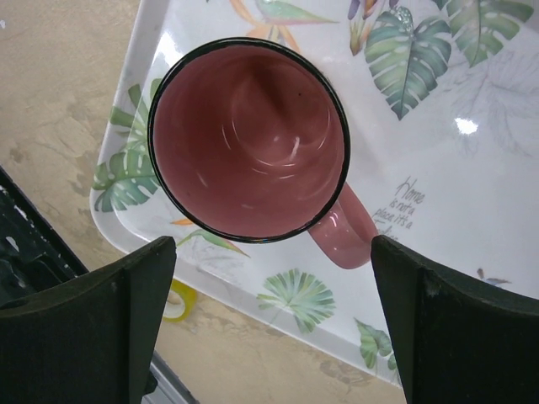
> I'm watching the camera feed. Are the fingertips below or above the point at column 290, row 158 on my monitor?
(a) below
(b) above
a
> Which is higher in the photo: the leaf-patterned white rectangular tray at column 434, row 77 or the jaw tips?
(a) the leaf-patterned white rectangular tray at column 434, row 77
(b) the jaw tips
a
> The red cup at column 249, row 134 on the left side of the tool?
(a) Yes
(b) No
a
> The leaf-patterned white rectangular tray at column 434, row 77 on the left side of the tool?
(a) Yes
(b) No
b
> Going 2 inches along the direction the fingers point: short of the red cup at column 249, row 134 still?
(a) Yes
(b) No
a
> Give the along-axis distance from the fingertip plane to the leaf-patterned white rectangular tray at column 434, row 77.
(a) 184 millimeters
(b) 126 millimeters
b
